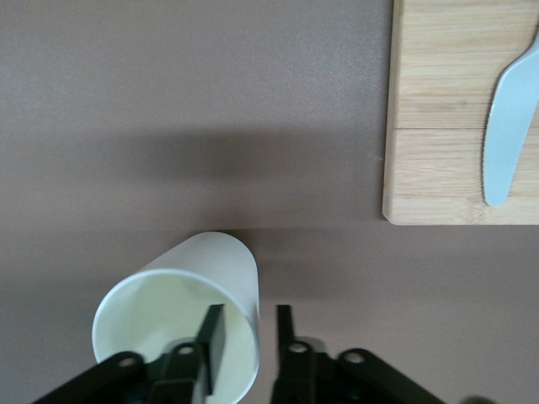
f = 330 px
(1) In the gripper frame, what is the left/right and up/down move toward the wooden cutting board located at (463, 109) in inches?
Solution: right 4.4 inches, up 4.2 inches
(2) Forward gap along the approach axis between gripper tips and the wooden cutting board located at (463, 109) in inches?
Solution: 0.7 inches
